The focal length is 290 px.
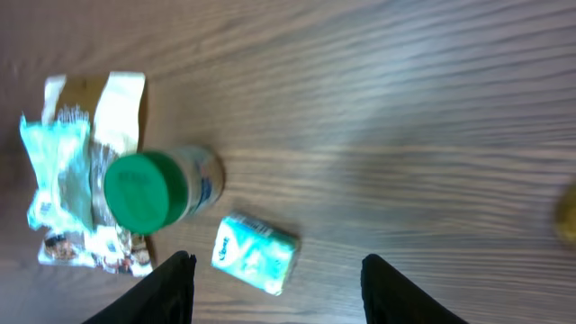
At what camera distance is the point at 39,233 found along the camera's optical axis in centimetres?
40.6

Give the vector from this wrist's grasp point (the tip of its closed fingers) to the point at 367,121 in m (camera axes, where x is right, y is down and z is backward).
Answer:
(0.069, -0.068, -0.149)

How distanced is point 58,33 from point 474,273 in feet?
1.634

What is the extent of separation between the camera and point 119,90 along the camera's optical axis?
0.999 ft

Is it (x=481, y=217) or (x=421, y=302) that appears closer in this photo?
(x=421, y=302)

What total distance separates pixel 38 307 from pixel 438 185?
56.6 cm

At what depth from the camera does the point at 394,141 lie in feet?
0.784

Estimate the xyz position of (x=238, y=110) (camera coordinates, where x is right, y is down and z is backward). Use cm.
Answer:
(-4.5, -4.8, -28.0)

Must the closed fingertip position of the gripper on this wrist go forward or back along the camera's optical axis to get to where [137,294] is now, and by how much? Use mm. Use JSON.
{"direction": "back", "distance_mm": 29}

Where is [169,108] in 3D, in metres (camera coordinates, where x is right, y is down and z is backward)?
(-0.121, -0.055, -0.305)

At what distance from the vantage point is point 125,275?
36.5 centimetres

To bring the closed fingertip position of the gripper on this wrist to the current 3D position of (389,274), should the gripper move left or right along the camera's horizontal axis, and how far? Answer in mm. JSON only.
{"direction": "right", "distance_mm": 27}

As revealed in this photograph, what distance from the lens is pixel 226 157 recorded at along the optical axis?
0.292 meters

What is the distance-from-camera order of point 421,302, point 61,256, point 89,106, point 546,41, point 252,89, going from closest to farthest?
point 421,302, point 546,41, point 252,89, point 89,106, point 61,256

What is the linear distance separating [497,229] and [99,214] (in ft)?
1.238

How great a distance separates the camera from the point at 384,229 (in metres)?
0.252

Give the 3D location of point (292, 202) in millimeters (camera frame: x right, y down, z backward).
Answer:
(6, 40, -276)

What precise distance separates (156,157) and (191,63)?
0.113 m

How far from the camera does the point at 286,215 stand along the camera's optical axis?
0.280 m

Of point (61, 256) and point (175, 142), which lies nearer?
point (175, 142)

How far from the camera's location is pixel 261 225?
0.283 metres

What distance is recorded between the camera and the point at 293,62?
0.257 m

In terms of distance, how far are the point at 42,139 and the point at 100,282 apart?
20.5 centimetres

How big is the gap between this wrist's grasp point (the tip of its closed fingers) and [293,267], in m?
0.203

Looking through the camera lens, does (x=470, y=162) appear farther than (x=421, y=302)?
Yes

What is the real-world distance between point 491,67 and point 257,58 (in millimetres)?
186

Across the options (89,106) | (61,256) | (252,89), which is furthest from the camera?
(61,256)
